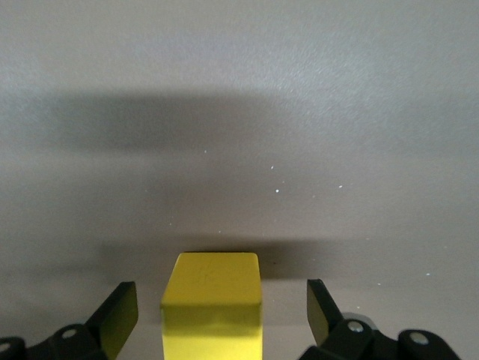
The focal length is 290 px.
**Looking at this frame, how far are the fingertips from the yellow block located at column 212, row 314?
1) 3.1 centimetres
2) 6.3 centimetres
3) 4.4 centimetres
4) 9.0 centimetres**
1)

